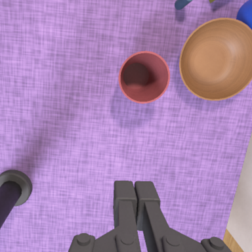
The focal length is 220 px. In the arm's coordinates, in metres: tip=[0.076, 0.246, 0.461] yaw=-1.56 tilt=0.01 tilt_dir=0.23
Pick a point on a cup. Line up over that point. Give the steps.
Cup: pixel (144, 77)
Spot straight below the gripper: (112, 100)
Error right in the image ≈ 0.066 m
Error up in the image ≈ 0.052 m
Image right, in the arm's axes = (cos(yaw), sin(yaw)) = (cos(-1.56), sin(-1.56)) = (0.011, -1.000)
Image up, in the arm's axes = (-sin(yaw), cos(yaw)) = (1.000, 0.011)
Move = error right × image right + error up × image up = 0.066 × (0.011, -1.000) + 0.052 × (1.000, 0.011) = (0.053, -0.065) m
New position = tip + move = (0.076, 0.246) + (0.053, -0.065) = (0.129, 0.181) m
Length of the move = √(0.053² + (-0.065)²) = 0.084 m
Lined up to begin with (within 0.02 m)? 0.084 ≥ 0.02, so no
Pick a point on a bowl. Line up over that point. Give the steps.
Bowl: pixel (219, 59)
Spot straight below the gripper: (112, 100)
Error right in the image ≈ 0.219 m
Error up in the image ≈ 0.093 m
Image right, in the arm's axes = (cos(yaw), sin(yaw)) = (cos(-1.56), sin(-1.56)) = (0.011, -1.000)
Image up, in the arm's axes = (-sin(yaw), cos(yaw)) = (1.000, 0.011)
Move = error right × image right + error up × image up = 0.219 × (0.011, -1.000) + 0.093 × (1.000, 0.011) = (0.095, -0.218) m
New position = tip + move = (0.076, 0.246) + (0.095, -0.218) = (0.171, 0.028) m
Length of the move = √(0.095² + (-0.218)²) = 0.238 m
Lined up to begin with (within 0.02 m)? 0.238 ≥ 0.02, so no
